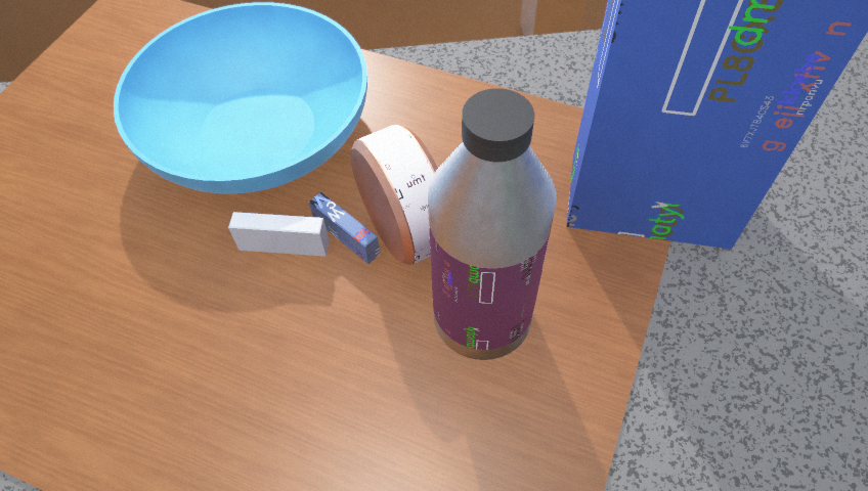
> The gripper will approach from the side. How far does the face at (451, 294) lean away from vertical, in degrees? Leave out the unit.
0
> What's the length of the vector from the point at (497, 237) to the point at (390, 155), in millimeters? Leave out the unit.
112
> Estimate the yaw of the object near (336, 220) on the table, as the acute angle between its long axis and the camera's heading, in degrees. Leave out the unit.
45
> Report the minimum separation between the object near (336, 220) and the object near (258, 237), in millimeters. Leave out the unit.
5
